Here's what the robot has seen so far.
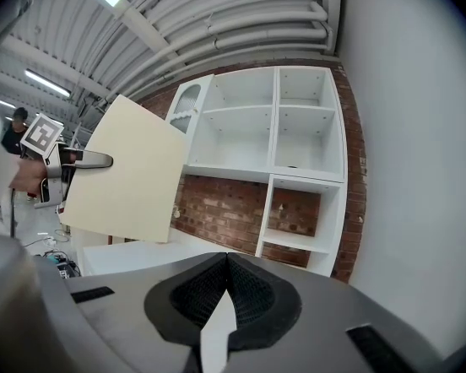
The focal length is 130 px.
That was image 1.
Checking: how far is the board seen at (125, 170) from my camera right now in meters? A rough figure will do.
0.23
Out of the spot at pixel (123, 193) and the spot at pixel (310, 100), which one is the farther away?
spot at pixel (310, 100)
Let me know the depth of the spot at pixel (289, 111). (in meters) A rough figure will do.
0.53
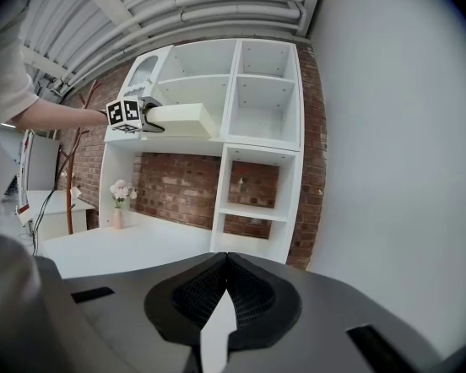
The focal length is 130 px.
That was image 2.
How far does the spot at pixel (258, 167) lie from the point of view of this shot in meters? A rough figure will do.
0.75
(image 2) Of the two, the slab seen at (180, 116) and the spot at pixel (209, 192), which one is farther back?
spot at pixel (209, 192)
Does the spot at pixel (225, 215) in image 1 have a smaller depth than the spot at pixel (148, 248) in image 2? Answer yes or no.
no
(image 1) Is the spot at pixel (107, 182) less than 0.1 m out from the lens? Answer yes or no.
no
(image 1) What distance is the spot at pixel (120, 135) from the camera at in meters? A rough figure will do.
0.22
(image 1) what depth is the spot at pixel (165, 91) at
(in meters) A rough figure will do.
1.41
